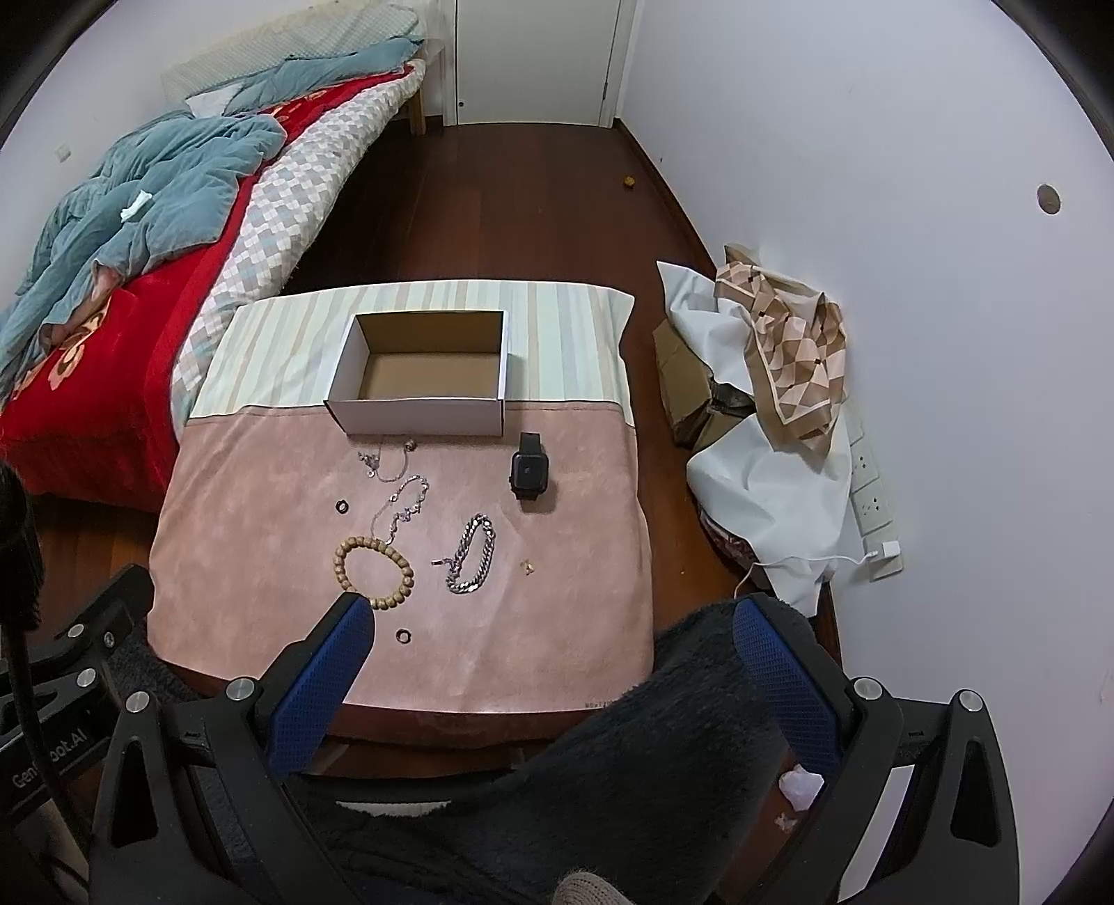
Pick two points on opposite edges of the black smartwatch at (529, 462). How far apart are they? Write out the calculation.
True size ≈ 6.4 cm
Opposite edges: (529, 433), (529, 500)
Size in the image = 500 − 433 = 67 px
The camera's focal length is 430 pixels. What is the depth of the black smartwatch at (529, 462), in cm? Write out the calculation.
Distance = focal length × true size / size in the image = 430 × 6.4 / 67 = 41.1 cm
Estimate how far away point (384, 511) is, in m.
0.399
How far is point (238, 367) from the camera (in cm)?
45.2
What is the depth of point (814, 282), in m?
0.734
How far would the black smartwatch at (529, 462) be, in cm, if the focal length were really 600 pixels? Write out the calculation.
Distance = focal length × true size / size in the image = 600 × 6.4 / 67 = 57.3 cm
